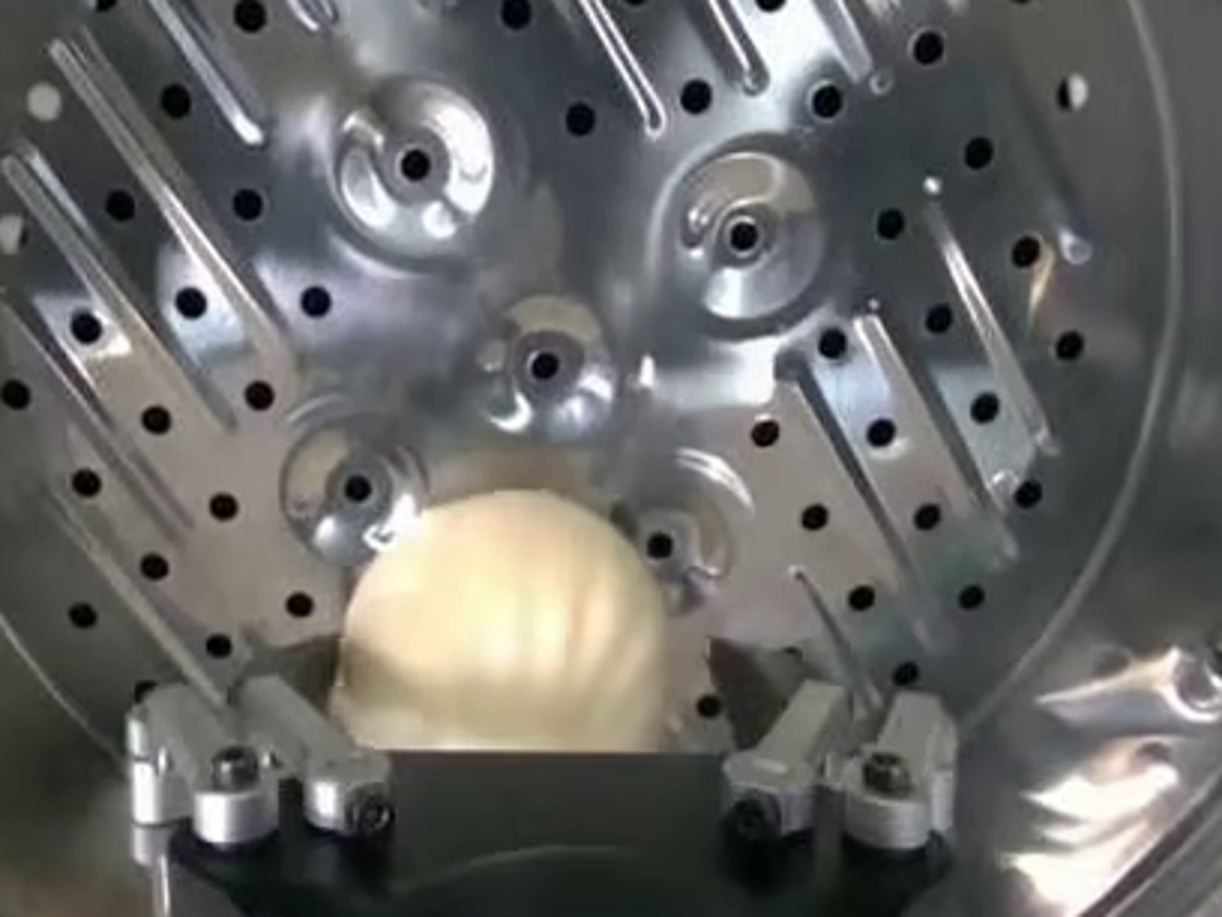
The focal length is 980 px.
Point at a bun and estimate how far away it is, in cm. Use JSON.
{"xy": [501, 621], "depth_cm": 20.0}
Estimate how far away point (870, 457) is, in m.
0.23
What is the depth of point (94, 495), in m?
0.23
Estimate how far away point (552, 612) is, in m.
0.20
